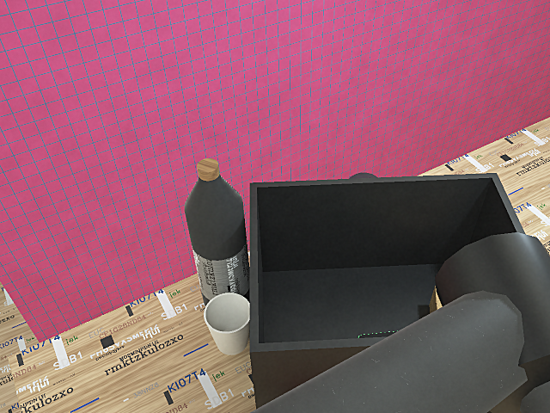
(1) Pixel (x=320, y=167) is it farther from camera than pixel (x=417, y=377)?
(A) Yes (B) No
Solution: (A)
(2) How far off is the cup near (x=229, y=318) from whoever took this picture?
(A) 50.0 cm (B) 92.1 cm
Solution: (B)
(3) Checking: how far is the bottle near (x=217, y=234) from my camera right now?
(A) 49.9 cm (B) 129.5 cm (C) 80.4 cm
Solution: (C)
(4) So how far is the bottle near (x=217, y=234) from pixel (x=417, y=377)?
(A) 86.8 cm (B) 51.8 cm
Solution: (B)
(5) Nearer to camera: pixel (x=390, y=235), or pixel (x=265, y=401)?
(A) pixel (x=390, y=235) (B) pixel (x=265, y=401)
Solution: (B)
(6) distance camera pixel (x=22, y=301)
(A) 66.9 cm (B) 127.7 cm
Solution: (B)
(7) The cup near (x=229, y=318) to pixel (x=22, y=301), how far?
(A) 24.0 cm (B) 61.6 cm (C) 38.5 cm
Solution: (B)
